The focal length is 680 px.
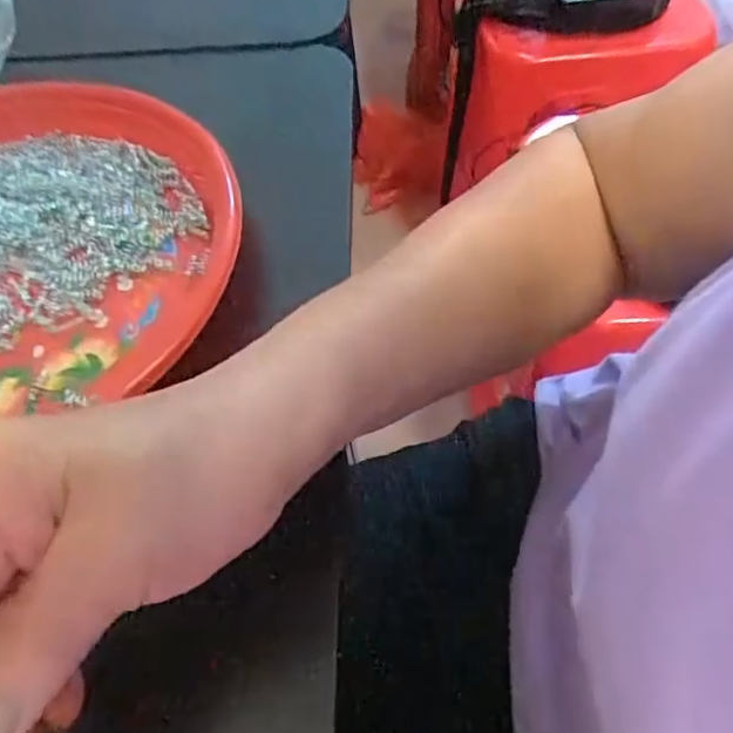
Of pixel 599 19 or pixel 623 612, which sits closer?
pixel 623 612

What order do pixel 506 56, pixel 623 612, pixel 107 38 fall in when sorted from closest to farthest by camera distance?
pixel 623 612 → pixel 107 38 → pixel 506 56

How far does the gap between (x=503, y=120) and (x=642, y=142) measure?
653 mm

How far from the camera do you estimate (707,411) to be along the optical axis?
19.2 centimetres

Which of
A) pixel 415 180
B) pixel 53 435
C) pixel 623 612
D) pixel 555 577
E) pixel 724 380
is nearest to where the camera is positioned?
pixel 53 435

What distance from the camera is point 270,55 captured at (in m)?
0.42

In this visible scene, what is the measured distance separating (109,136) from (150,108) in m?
0.03

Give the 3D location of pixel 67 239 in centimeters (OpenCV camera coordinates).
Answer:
(-14.7, -6.3, 33.6)

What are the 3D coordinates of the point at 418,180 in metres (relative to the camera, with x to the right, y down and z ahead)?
(0.094, -0.340, 1.208)

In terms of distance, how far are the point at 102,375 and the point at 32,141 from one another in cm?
16.6

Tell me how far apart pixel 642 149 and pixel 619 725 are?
221 millimetres

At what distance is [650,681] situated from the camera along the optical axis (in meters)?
0.20

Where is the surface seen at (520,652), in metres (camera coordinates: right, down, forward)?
(0.072, 0.133, 0.327)

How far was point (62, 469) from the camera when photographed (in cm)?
16.0

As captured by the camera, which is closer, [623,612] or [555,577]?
[623,612]

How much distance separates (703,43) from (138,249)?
36.07 inches

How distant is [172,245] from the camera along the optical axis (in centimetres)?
33.4

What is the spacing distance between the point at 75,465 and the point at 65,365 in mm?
160

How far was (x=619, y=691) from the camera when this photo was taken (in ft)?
0.70

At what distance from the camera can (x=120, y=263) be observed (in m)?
0.33

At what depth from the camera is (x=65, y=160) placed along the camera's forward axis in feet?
1.20

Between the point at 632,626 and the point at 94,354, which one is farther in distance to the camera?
the point at 94,354

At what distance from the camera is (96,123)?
0.37m
